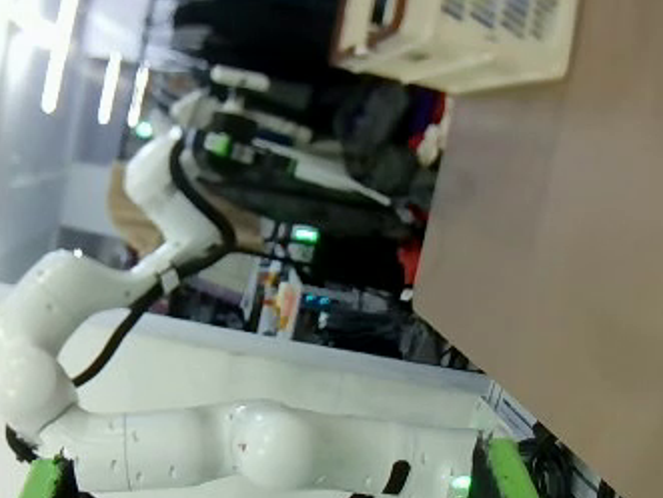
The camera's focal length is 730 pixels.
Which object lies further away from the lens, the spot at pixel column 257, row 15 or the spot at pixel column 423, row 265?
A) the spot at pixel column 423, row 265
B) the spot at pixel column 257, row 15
B
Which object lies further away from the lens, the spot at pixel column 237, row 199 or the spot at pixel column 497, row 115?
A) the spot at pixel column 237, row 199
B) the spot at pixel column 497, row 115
A
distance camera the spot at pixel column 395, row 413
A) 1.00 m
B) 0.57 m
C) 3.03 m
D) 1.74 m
D
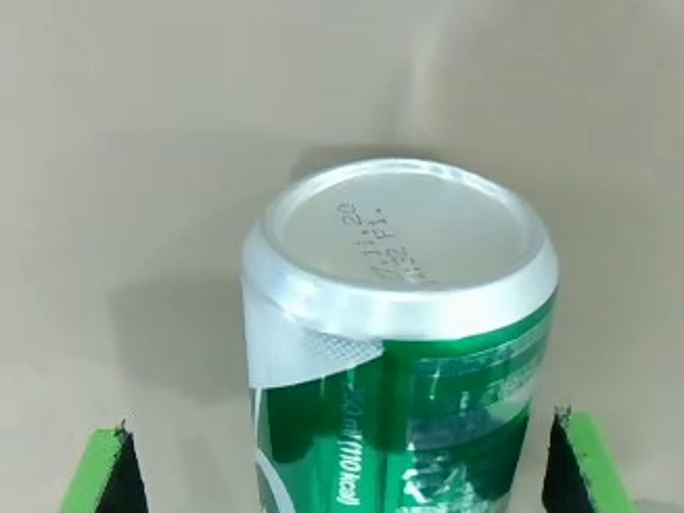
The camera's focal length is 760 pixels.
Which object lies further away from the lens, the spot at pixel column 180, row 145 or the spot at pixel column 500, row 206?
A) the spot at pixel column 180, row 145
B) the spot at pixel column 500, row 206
A
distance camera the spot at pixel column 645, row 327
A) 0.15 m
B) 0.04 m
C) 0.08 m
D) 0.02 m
A
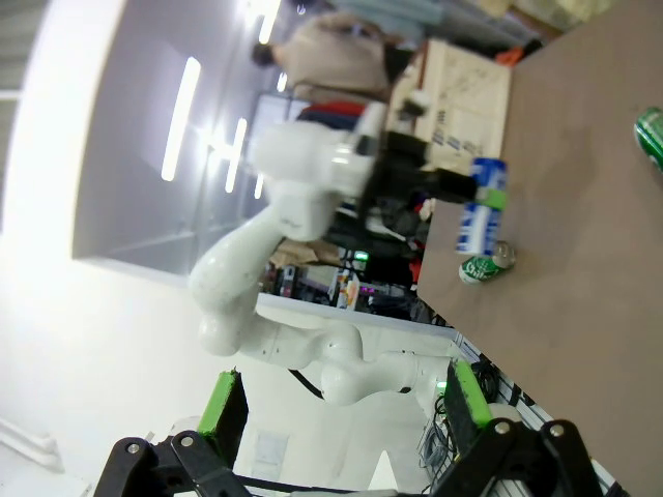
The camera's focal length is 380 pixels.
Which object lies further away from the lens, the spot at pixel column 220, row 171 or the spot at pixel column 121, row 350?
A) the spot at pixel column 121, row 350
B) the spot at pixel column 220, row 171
B
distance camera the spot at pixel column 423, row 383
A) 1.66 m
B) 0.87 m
B
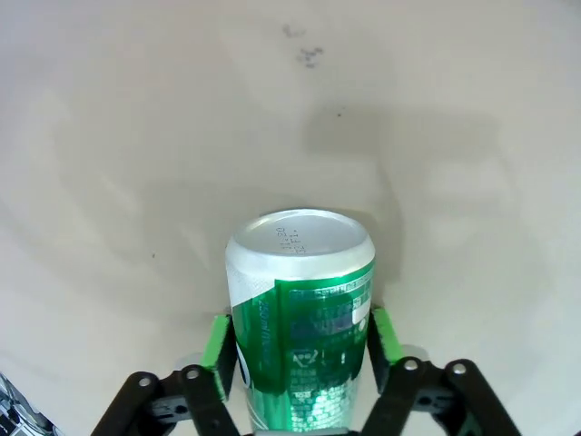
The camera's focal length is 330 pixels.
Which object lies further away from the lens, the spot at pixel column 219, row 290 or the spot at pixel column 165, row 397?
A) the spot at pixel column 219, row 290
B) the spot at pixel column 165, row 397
A
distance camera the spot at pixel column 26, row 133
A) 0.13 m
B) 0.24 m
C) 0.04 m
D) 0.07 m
A
